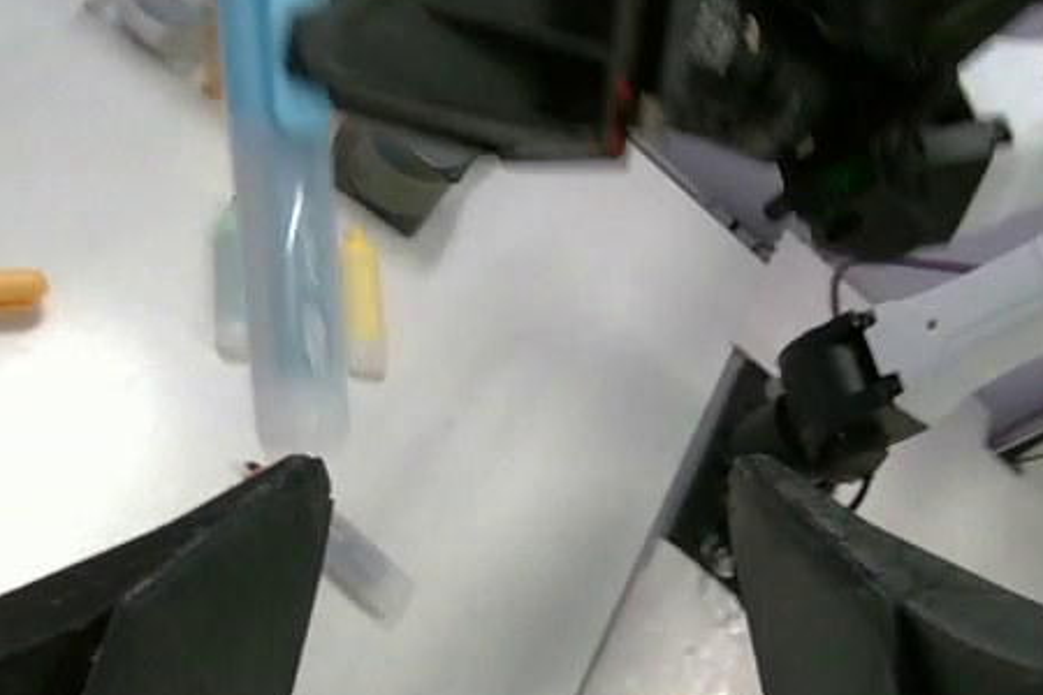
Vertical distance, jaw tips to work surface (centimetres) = 29.8
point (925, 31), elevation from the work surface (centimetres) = 33.2
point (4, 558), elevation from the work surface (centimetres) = 0.0
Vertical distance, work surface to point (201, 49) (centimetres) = 2.5
